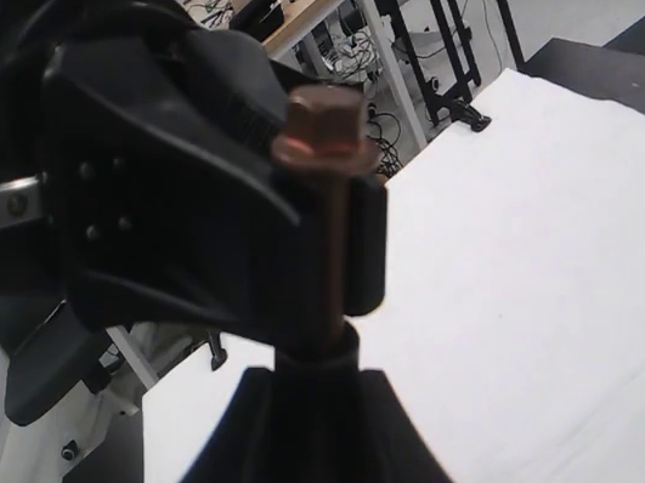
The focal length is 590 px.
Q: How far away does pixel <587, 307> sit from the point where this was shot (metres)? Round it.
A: 0.40
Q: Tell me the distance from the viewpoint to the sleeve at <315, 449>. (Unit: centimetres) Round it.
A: 10
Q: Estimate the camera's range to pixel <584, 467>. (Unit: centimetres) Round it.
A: 33
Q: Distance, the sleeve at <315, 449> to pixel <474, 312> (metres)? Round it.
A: 0.38
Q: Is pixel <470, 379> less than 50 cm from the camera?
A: yes
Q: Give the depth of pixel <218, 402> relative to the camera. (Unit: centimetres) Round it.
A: 54
